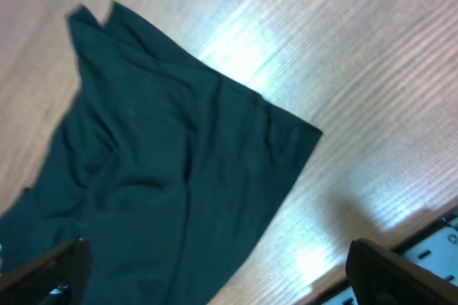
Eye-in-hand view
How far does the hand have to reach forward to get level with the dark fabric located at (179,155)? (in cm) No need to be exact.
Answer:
28 cm
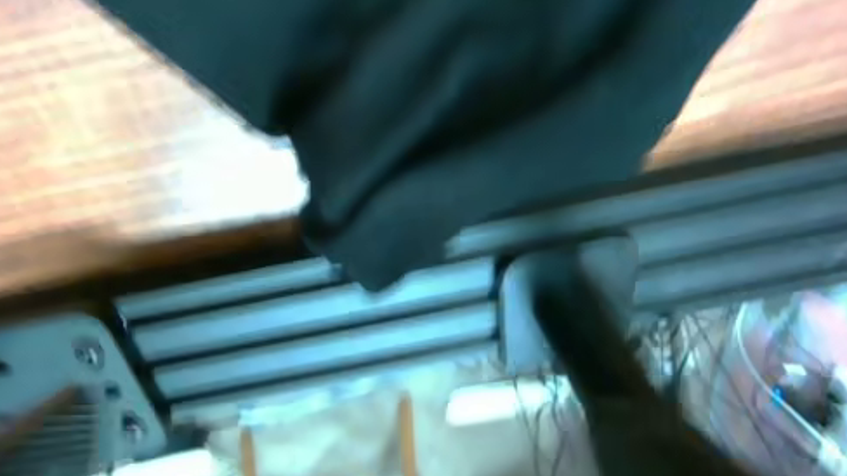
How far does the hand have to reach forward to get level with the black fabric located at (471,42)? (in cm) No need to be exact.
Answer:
10 cm
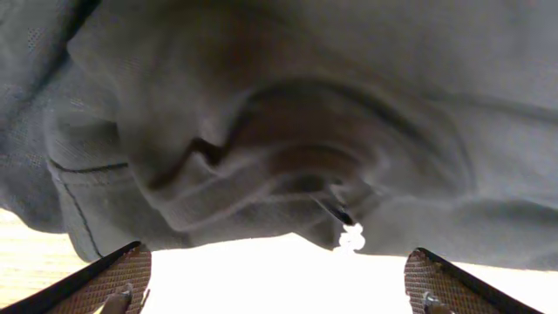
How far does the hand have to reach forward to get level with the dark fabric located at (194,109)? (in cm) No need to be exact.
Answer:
3 cm
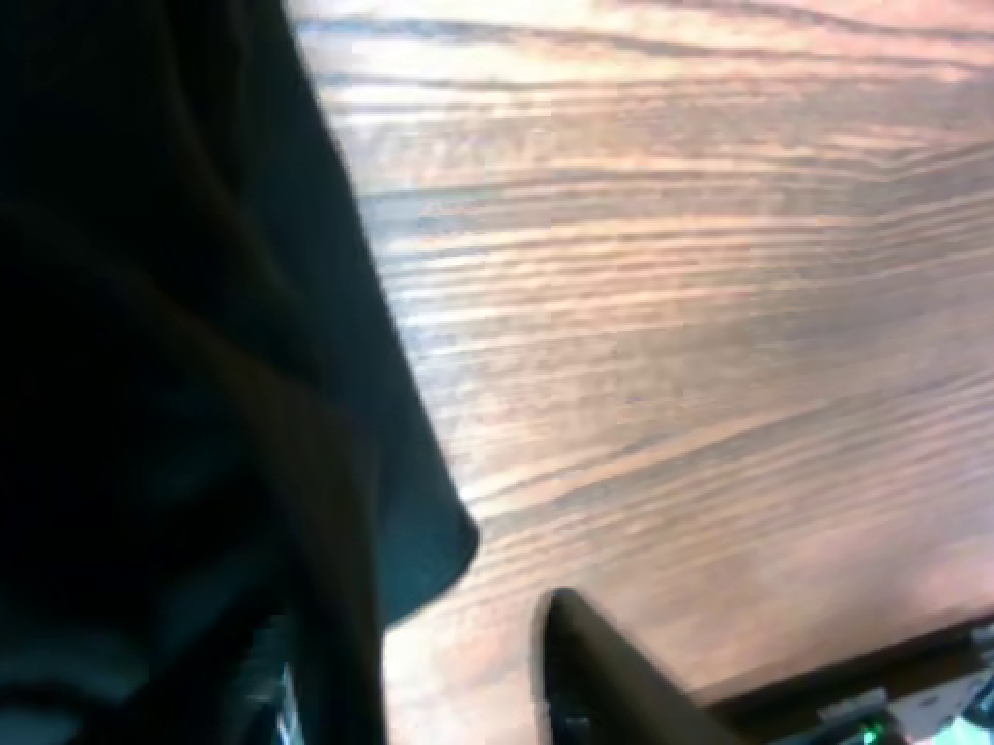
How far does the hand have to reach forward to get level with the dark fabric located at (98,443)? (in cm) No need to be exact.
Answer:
6 cm
